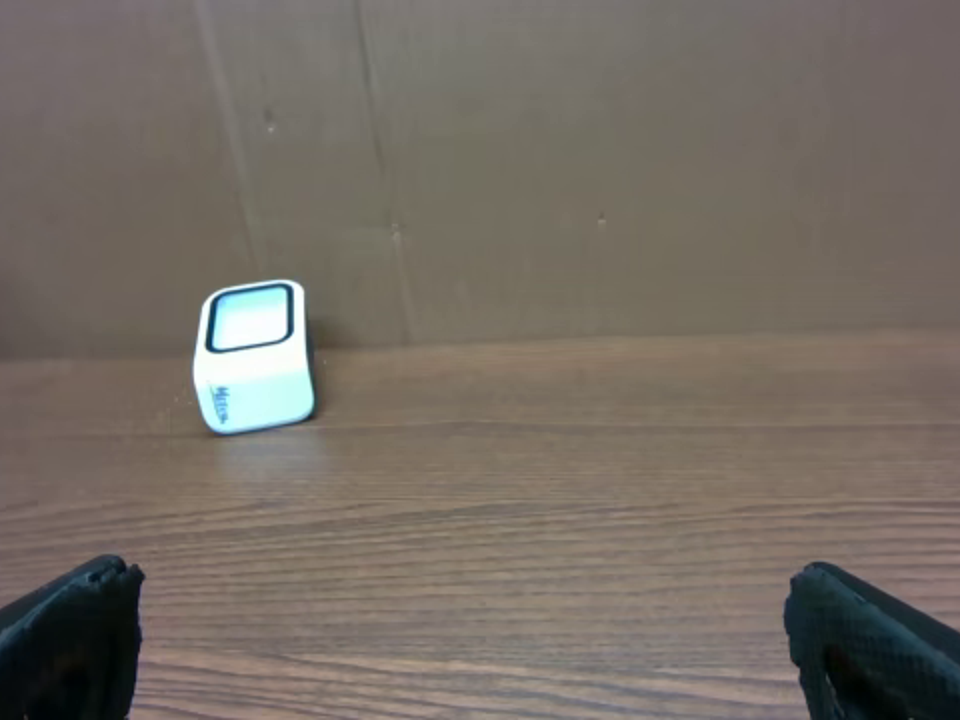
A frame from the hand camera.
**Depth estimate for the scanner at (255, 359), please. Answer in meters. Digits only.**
0.513

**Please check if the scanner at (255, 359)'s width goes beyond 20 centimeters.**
No.

